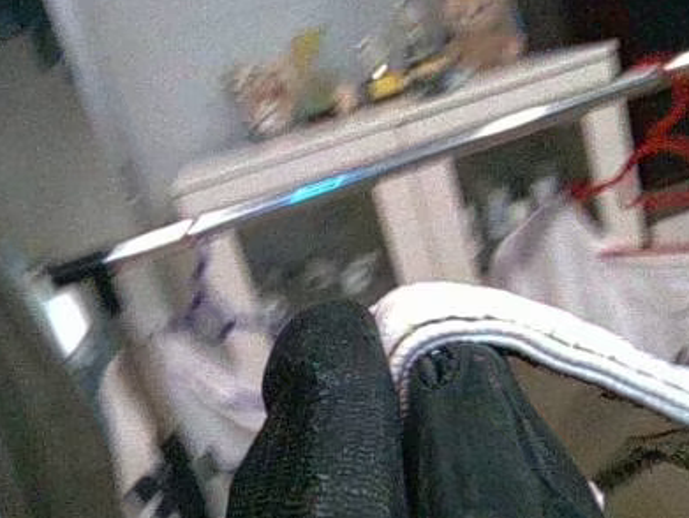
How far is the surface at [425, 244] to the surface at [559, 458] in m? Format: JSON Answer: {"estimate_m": 1.003}
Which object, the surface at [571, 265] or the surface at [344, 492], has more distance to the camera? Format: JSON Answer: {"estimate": "surface at [571, 265]"}
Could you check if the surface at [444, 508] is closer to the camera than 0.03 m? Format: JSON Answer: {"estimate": false}
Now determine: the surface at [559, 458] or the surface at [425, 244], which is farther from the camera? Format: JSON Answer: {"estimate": "surface at [425, 244]"}
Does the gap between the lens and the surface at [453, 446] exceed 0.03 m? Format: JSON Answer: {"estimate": true}
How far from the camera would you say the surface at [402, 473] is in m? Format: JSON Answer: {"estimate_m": 0.067}
